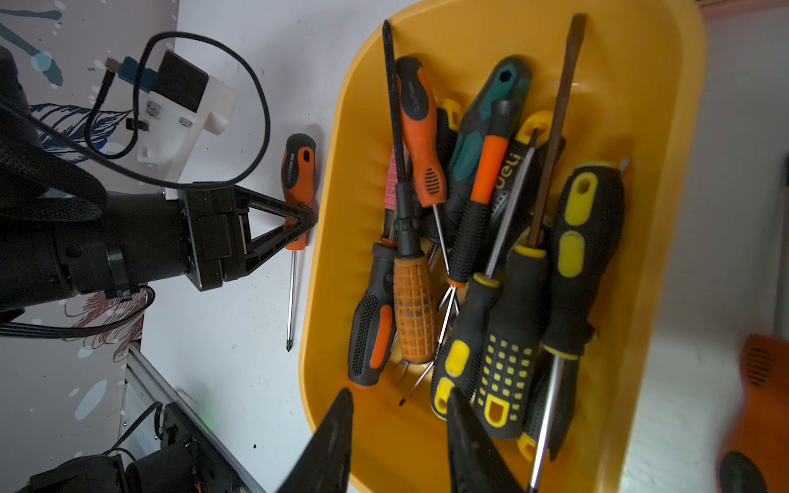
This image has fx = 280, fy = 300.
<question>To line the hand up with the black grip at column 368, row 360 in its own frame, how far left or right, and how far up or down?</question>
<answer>left: 1.9 cm and down: 6.0 cm</answer>
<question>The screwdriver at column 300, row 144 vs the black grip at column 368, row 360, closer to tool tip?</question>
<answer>black grip</answer>
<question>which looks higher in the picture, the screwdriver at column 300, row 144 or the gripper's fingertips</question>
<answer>the screwdriver at column 300, row 144</answer>
